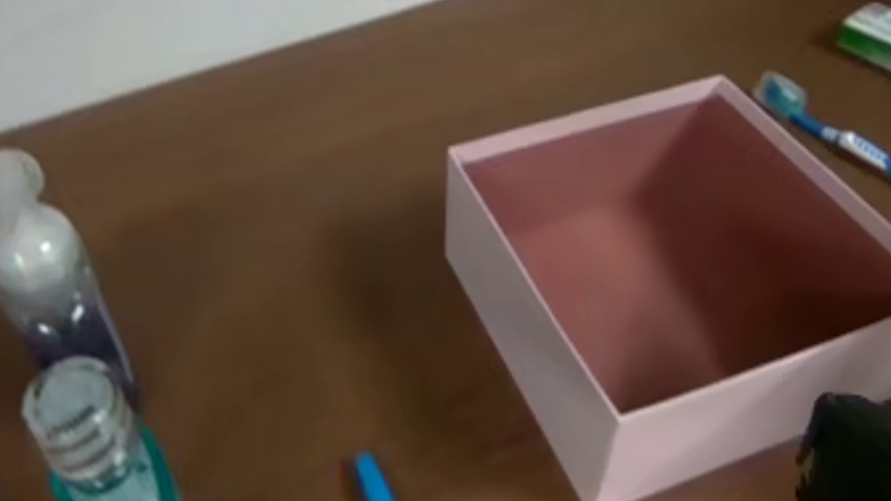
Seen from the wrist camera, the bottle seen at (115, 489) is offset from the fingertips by 101 mm left.
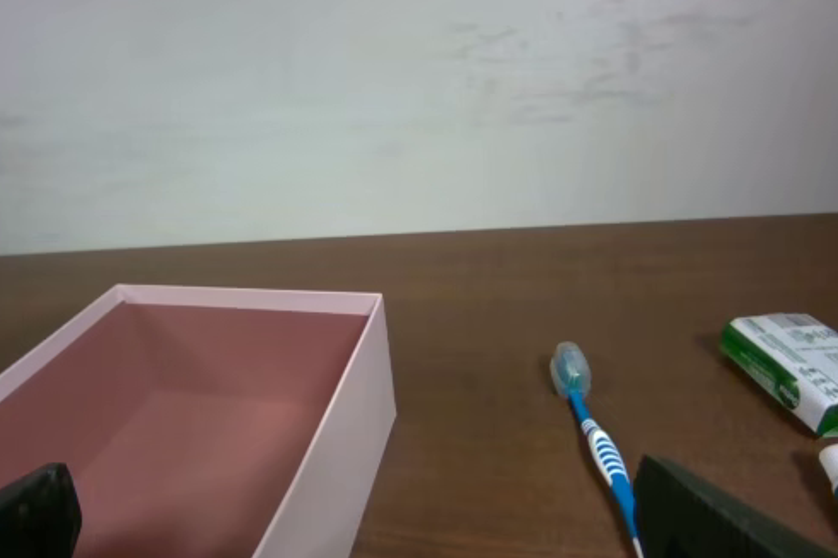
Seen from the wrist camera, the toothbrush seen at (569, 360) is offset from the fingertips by 146 mm right.
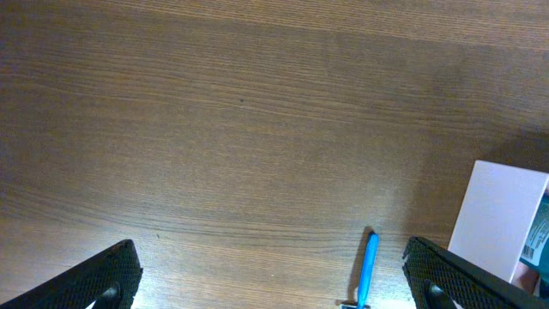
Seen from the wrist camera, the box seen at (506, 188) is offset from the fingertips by 233 mm right.
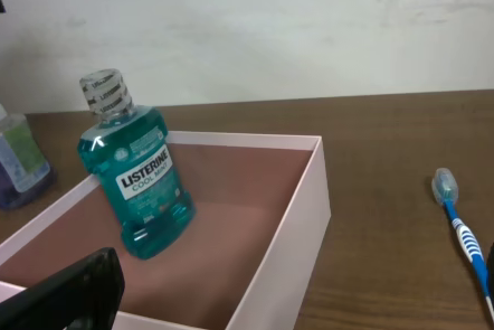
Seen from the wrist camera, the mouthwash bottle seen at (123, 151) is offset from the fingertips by 143 mm left.
